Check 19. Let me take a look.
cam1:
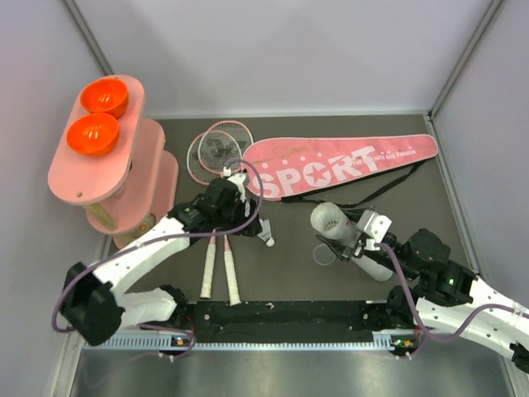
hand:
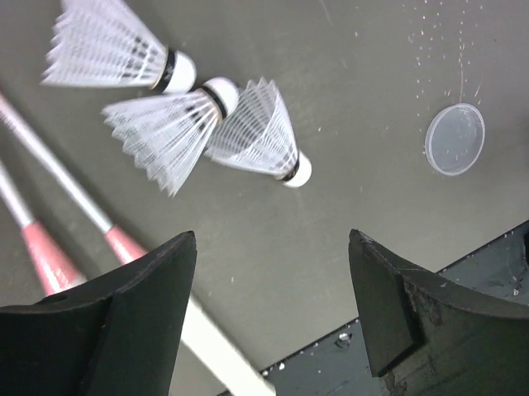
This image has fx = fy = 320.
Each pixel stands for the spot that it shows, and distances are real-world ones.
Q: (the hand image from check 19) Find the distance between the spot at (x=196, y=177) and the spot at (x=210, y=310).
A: 11.2cm
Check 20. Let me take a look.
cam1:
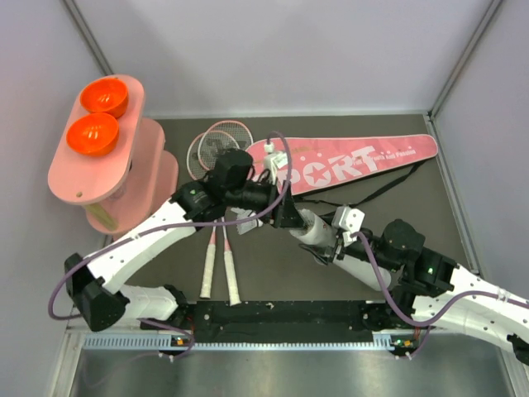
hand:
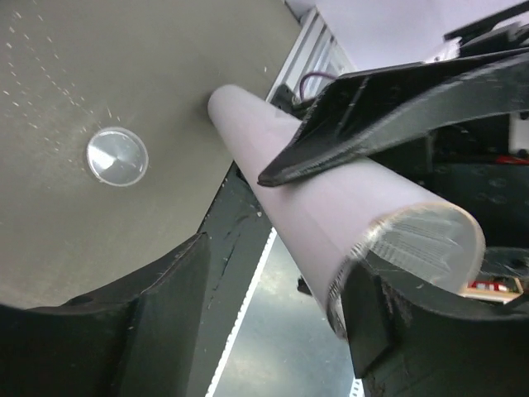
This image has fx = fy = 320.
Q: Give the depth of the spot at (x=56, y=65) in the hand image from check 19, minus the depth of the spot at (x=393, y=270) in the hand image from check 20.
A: 5.9cm
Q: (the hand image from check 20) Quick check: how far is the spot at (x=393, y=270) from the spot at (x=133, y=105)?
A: 37.2cm
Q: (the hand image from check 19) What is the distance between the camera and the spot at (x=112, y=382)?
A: 7.6cm
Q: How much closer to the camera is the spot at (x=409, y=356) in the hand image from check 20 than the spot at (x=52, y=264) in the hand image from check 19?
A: 13.5cm
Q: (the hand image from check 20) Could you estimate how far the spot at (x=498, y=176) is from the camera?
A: 15.9cm
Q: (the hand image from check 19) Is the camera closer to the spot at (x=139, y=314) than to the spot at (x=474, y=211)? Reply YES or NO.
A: YES
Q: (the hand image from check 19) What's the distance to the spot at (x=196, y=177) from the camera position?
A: 23.8cm
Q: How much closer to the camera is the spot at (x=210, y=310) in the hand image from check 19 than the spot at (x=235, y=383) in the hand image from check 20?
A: 18.6cm
